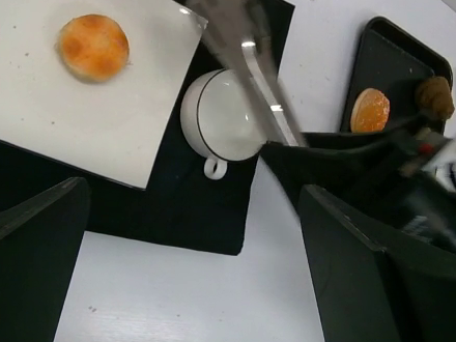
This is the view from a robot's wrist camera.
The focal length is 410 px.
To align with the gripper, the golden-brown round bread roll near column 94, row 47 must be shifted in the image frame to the right.
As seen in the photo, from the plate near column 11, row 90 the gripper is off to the right.
